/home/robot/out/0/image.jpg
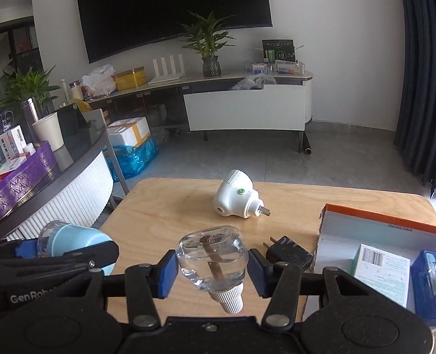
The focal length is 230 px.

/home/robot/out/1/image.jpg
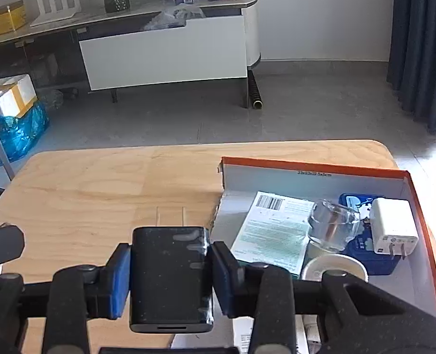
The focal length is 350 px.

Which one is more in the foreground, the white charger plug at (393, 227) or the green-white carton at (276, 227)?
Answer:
white charger plug
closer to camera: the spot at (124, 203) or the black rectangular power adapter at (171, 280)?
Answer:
black rectangular power adapter at (171, 280)
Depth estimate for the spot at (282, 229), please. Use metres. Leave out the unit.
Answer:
0.335
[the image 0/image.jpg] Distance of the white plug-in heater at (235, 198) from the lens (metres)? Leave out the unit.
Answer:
0.296
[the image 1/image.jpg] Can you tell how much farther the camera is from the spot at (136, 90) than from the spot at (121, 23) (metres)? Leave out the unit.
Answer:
0.431
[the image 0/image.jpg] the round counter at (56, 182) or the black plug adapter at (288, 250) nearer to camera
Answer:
black plug adapter
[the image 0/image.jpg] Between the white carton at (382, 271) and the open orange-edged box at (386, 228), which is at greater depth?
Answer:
open orange-edged box
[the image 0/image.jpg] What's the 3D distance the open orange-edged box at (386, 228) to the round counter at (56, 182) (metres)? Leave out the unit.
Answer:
0.575
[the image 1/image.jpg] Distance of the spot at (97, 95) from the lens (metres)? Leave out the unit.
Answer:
1.632
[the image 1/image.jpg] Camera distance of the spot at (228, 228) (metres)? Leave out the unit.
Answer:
0.383
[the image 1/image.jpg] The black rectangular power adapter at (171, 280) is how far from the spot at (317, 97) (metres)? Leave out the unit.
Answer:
1.456
